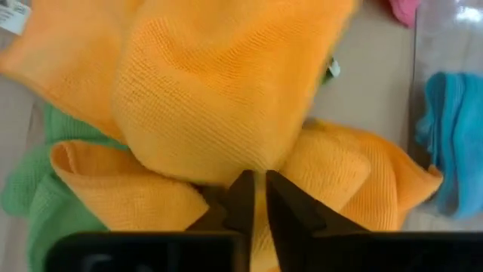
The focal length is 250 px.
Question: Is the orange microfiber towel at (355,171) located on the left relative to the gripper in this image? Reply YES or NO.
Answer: NO

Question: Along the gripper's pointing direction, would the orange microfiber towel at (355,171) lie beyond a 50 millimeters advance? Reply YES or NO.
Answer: NO

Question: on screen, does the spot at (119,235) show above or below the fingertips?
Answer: The spot at (119,235) appears below the fingertips in the picture.

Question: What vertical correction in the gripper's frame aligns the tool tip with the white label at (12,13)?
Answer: You'd move 7.7 centimeters up.

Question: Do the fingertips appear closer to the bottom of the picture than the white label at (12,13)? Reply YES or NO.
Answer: YES.

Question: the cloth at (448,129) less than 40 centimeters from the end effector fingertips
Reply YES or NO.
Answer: YES

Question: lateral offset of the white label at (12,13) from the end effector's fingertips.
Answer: Roughly 16.9 centimeters left.

